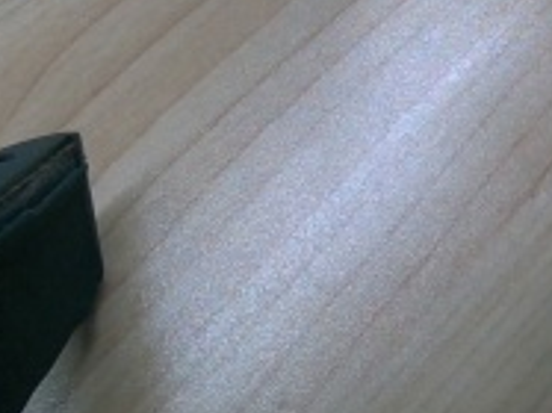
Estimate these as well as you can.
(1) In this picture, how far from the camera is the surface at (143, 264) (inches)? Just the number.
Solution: 4.0
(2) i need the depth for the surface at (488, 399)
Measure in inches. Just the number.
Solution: 3.5
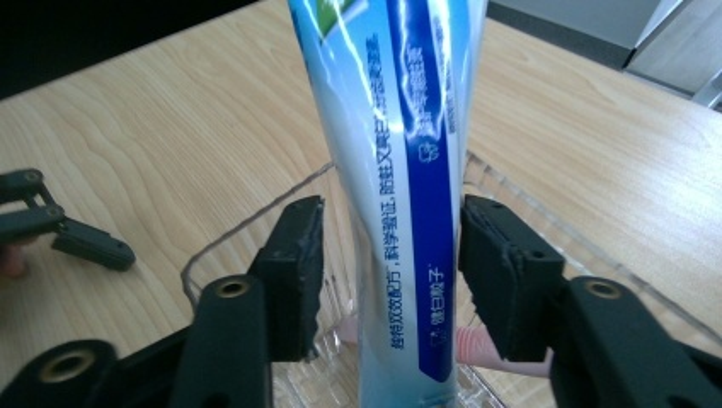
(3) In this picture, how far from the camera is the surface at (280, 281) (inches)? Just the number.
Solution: 2.8
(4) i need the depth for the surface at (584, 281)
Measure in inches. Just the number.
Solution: 2.7
